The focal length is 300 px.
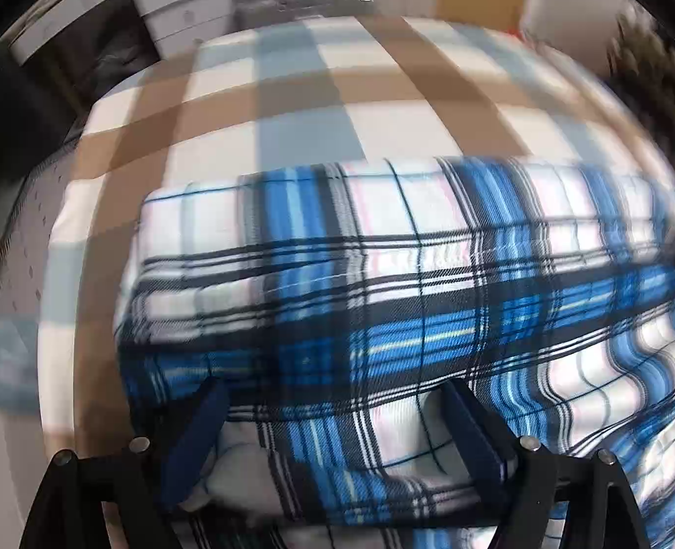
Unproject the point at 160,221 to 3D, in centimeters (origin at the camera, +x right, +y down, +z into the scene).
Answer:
(-6.4, -2.0, 9.6)

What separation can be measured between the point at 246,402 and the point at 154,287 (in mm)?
51

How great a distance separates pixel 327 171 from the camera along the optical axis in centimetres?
10.8

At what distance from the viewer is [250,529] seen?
0.07 metres

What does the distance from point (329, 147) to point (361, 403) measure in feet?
0.41

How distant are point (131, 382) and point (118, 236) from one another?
90mm

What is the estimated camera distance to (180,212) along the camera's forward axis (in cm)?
9.8

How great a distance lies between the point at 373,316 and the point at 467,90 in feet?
0.68

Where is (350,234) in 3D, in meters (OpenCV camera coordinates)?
(0.004, -0.013, 0.099)

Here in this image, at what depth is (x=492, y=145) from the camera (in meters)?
0.16

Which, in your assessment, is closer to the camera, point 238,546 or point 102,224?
point 238,546

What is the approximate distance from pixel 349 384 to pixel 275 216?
0.200 feet

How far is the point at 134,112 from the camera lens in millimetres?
189

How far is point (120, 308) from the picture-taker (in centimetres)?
9.1

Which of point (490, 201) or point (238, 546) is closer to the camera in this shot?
point (238, 546)

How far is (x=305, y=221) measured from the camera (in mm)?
99

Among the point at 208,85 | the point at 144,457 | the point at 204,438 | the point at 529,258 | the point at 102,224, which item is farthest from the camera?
the point at 208,85

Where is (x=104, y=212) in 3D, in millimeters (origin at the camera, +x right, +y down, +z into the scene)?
(-140, -42, 143)

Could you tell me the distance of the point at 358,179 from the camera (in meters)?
0.11

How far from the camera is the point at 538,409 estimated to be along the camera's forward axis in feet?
0.31

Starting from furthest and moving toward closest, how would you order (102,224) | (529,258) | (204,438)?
(102,224), (529,258), (204,438)

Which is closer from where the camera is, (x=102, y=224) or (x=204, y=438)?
(x=204, y=438)

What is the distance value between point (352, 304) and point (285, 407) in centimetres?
4.2
